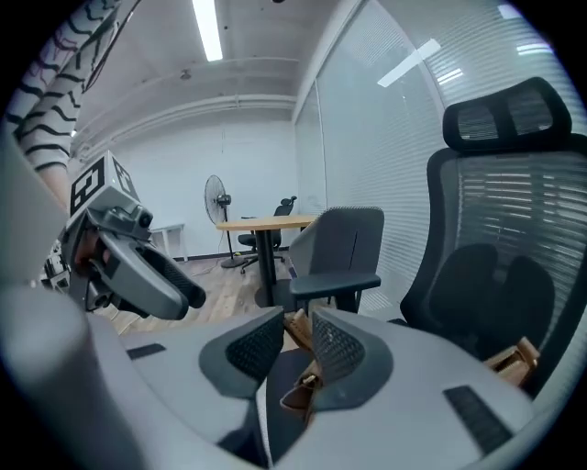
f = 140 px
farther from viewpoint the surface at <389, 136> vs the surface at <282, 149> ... The surface at <282, 149>.
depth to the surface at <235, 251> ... 254cm.
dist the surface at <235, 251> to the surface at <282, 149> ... 219cm.
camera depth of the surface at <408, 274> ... 55cm.
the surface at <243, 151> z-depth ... 229cm.
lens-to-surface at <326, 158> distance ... 125cm.
